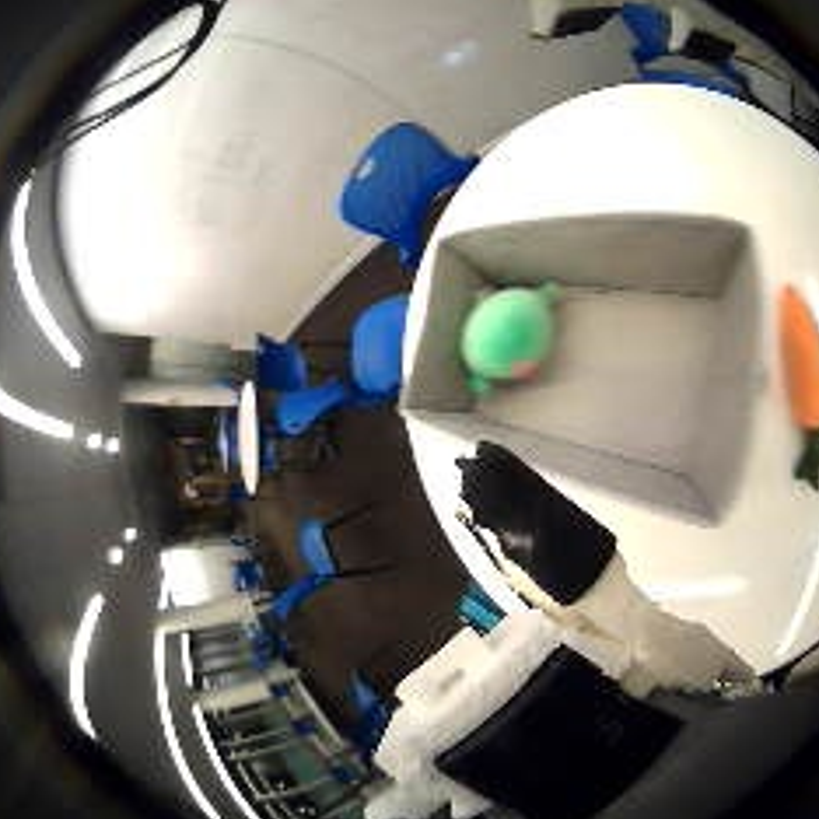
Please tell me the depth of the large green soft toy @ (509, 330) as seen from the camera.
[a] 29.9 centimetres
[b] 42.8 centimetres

a

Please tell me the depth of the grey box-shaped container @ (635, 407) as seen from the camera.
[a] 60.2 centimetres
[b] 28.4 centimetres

b

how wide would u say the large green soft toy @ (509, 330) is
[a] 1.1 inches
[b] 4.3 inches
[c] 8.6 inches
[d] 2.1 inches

b

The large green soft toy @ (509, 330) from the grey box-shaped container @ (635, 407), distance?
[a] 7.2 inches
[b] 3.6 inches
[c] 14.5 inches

a

